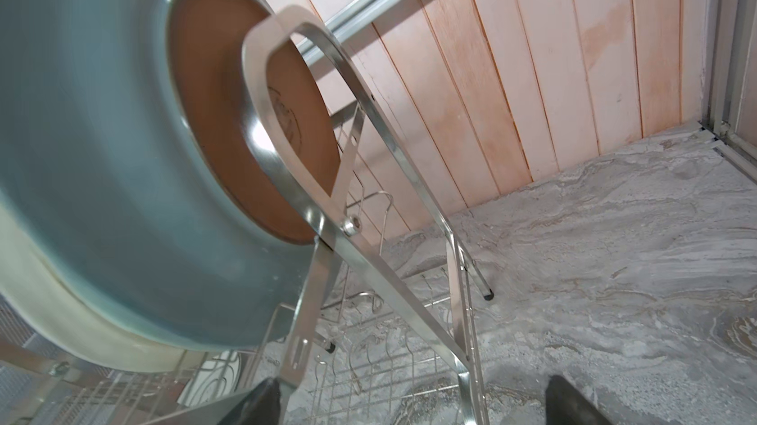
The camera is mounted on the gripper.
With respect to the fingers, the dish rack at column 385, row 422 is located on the left.
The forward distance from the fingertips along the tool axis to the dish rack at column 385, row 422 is 20.0 centimeters.
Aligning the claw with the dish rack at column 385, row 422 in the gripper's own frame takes 3.2 centimeters left and 34.2 centimeters down.
